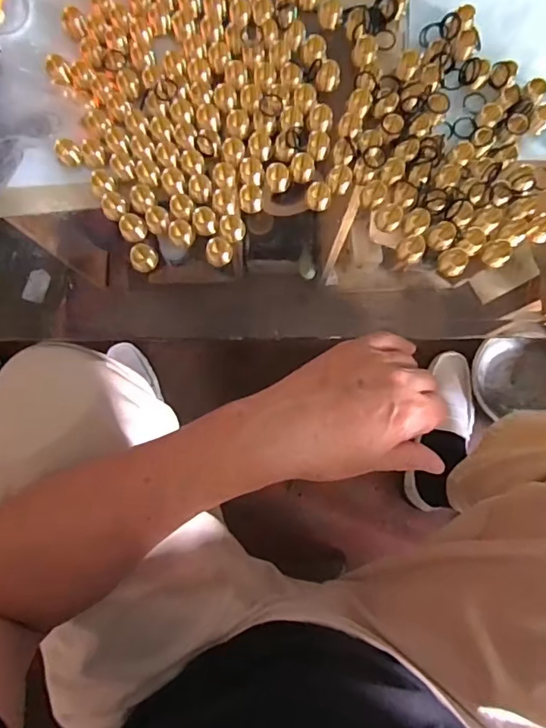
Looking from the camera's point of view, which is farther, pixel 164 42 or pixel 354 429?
pixel 164 42

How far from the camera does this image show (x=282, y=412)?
30.5 cm

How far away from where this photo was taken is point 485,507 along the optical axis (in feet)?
1.638

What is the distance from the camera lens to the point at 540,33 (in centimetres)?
41.7

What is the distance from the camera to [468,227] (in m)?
0.393

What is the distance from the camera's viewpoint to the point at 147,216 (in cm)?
38.6

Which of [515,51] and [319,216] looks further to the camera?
[319,216]

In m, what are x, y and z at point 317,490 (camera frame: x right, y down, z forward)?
(0.077, 0.219, 0.847)

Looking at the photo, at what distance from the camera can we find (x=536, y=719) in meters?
0.391

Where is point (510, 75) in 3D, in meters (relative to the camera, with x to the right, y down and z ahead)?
(0.190, -0.232, 0.394)

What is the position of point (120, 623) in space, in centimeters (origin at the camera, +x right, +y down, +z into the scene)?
(-12.4, 20.9, 39.1)

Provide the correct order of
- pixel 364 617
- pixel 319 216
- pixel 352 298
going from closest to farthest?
pixel 364 617 < pixel 319 216 < pixel 352 298

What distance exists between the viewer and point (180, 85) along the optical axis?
393 mm

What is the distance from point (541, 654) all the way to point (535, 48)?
498mm

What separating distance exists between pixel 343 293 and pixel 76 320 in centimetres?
48.2

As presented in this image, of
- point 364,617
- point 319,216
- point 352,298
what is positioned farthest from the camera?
point 352,298

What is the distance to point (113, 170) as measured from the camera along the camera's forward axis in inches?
15.38

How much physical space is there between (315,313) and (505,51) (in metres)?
0.507

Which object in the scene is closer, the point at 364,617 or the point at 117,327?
the point at 364,617

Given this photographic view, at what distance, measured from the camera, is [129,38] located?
0.399 m

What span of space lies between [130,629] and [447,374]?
24.82 inches

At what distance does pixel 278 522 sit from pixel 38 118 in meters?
0.694

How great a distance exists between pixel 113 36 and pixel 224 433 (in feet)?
1.143
